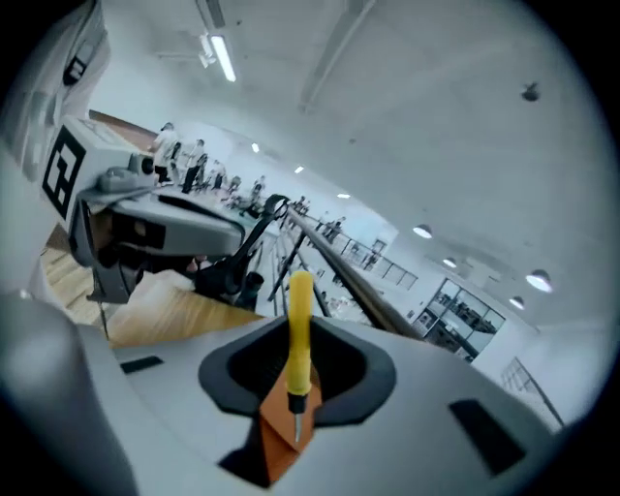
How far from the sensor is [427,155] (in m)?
2.034

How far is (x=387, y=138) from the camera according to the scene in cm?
227.1

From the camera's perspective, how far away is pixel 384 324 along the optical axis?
12.64 inches

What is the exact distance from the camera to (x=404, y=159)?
8.251ft

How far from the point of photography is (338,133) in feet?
8.945

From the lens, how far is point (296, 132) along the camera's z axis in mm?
2892

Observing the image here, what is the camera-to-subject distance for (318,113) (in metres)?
2.474

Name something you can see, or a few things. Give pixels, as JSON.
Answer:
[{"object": "screwdriver", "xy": [298, 325]}]

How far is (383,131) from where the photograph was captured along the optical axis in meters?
2.194
